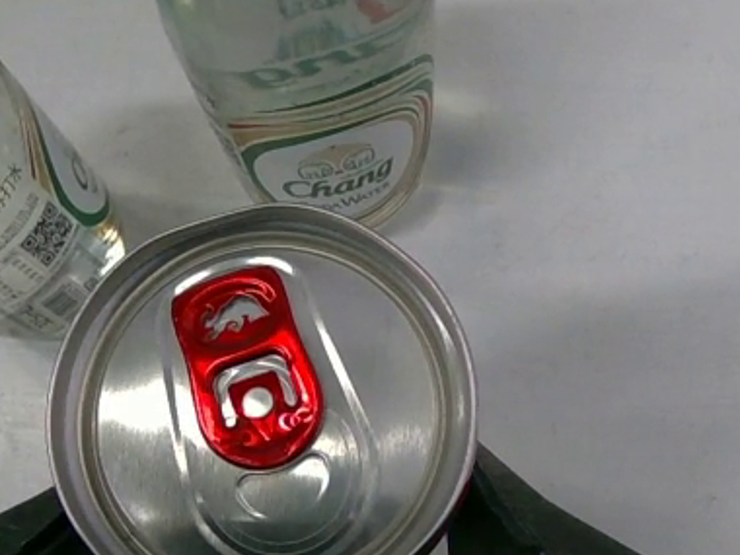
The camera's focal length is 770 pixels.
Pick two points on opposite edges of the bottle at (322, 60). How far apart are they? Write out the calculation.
Actual span ≈ 6.0 cm
Endpoints: (180, 60), (431, 60)
Span in the image = 431 - 180 = 251 px
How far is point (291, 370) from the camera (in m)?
0.092
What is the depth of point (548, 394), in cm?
24.1
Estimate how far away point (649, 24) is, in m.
0.269
